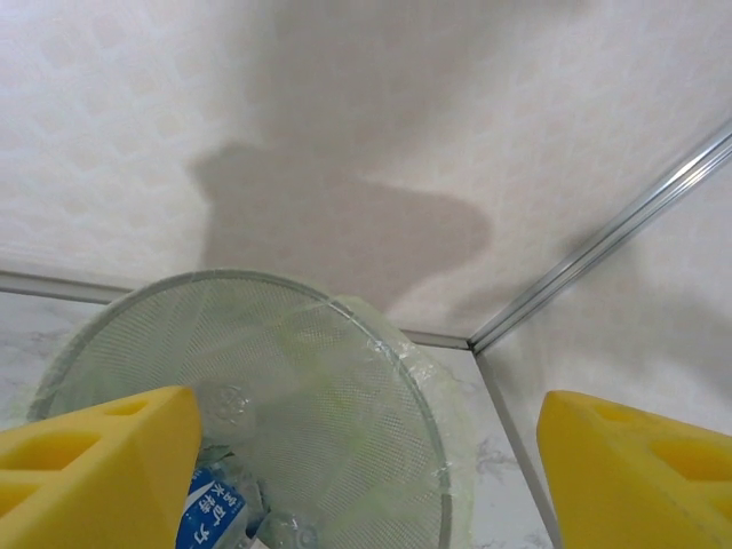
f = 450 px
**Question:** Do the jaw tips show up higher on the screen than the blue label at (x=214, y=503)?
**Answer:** yes

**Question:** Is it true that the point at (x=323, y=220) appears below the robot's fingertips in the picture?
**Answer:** no

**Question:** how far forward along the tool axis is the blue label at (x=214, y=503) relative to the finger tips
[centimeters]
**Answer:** roughly 13.1 cm

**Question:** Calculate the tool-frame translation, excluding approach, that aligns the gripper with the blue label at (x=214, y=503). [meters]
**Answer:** 0.114 m to the left / 0.238 m down

